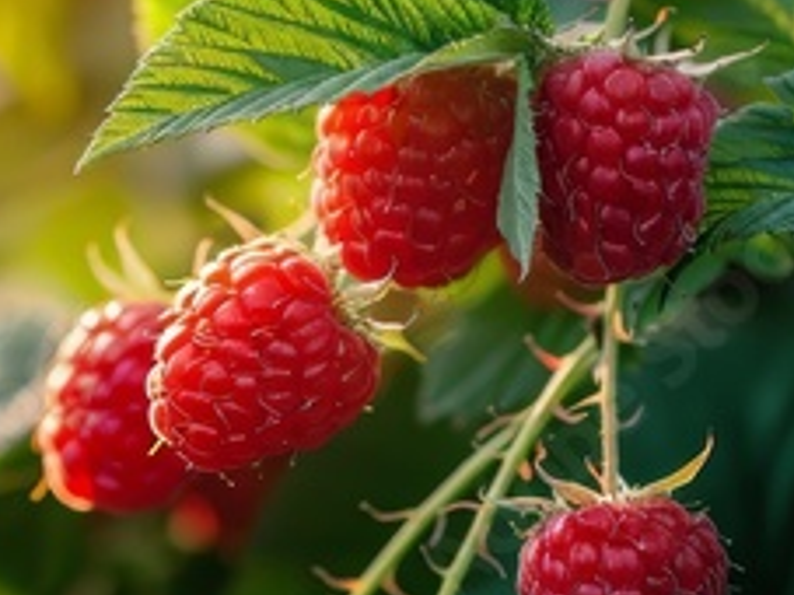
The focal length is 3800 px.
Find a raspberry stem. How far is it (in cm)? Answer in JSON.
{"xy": [501, 488], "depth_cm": 36.8}
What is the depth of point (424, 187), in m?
0.352
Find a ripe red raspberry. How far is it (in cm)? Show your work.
Pixel: (620, 162)
Edge pixels: (613, 281), (624, 57)
Size in the image = √((624 - 613)² + (281 - 57)²) = 224 px
Physical size ≈ 2.1 cm
Distance from the camera = focal length × physical size / size in the image = 3800 × 2.1 / 224 = 35.6 cm
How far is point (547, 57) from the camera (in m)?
0.356
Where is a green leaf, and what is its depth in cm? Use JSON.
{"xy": [330, 29], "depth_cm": 34.8}
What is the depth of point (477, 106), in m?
0.357
